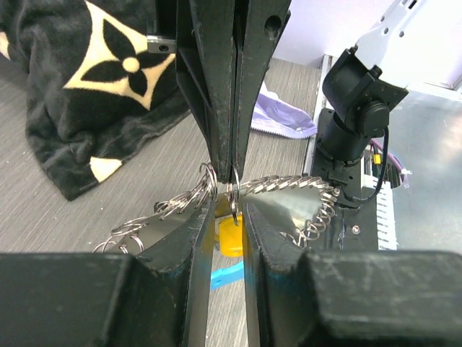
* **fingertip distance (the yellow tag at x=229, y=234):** 0.9 inches
